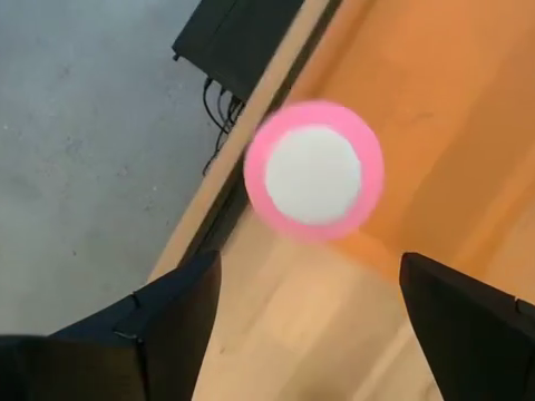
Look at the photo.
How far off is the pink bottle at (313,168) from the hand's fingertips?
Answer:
3.0 cm.
